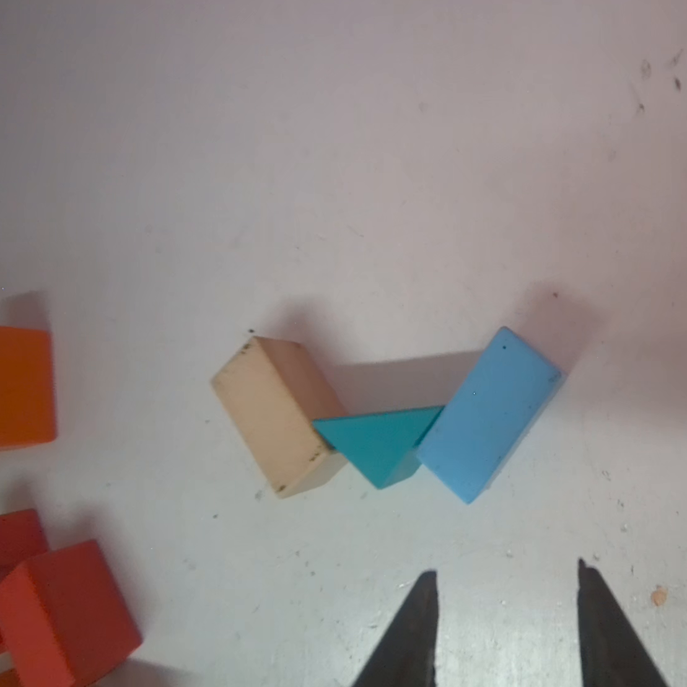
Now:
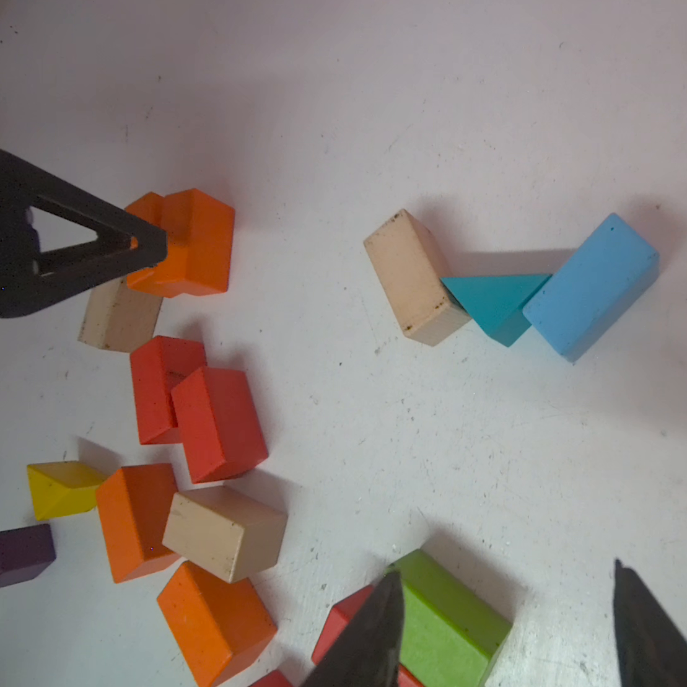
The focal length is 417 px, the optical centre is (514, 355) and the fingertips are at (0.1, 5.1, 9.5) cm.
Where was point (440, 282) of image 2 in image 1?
[312, 427]
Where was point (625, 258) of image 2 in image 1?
[522, 382]
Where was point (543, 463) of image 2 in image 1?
[470, 607]
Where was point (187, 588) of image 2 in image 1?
out of view
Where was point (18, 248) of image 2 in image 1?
out of view
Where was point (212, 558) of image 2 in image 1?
out of view
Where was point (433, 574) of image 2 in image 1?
out of view
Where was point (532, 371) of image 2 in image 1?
[443, 502]
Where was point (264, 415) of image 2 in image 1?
[129, 591]
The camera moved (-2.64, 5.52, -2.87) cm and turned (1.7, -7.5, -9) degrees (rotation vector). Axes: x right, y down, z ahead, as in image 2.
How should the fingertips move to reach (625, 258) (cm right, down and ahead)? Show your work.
In image 1: (522, 382)
Lens distortion: small
Corrected for the turn = (522, 382) rotated by (-1.7, 7.5, 9) degrees = (572, 400)
Disparity in y = 400 − 258 = 142 px
Pixels from centre = 400 − 355 = 45 px
Depth = (focal length × move down − pixels from centre × move ahead) / disparity = (417 × 5.52 − 45 × (-2.87)) / 142 = (2301.84 − (-129.15)) / 142 = 2430.99 / 142 = 17.1 cm
Right of the camera ≈ 4.6 cm
Down from the camera ≈ -3.7 cm
From the fingertips = (right, down, depth) − fingertips = (4.6, -3.7, 17.1) − (0.1, 5.1, 9.5) = (4.5, -8.8, 7.6) cm
Would closing now pinch that exact spot? no
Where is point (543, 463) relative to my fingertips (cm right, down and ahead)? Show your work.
In image 1: (470, 607)
Lens distortion: small
Corrected for the turn = (470, 607) rotated by (-1.7, 7.5, 9) degrees = (484, 615)
Disparity in y = 615 − 463 = 152 px
Pixels from centre = 615 − 355 = 260 px
Depth = (focal length × move down − pixels from centre × move ahead) / disparity = (417 × 5.52 − 260 × (-2.87)) / 152 = (2301.84 − (-746.2)) / 152 = 3048.04 / 152 = 20.1 cm
Right of the camera ≈ 1.4 cm
Down from the camera ≈ 4.8 cm
From the fingertips = (right, down, depth) − fingertips = (1.4, 4.8, 20.1) − (0.1, 5.1, 9.5) = (1.3, -0.3, 10.6) cm
Would closing now pinch that exact spot? no
